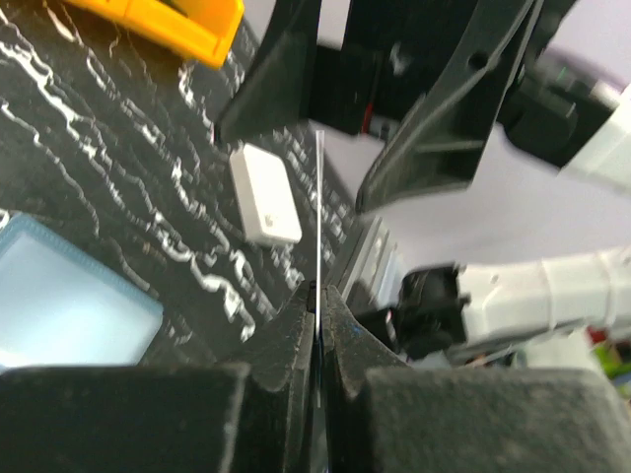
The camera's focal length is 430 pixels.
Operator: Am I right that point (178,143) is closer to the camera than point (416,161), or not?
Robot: no
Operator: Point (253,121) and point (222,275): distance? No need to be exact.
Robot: roughly 19 centimeters
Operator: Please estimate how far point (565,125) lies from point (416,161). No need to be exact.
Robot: roughly 15 centimeters
